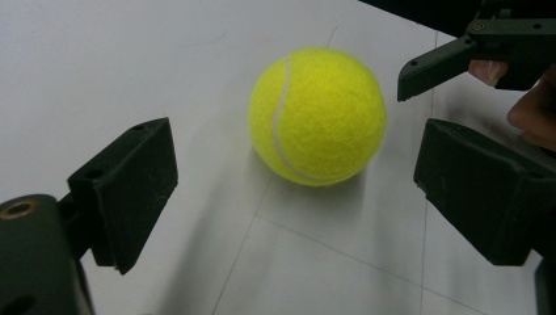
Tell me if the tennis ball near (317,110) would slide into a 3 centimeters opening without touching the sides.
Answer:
nope
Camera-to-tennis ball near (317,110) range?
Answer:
about 11.2 centimeters
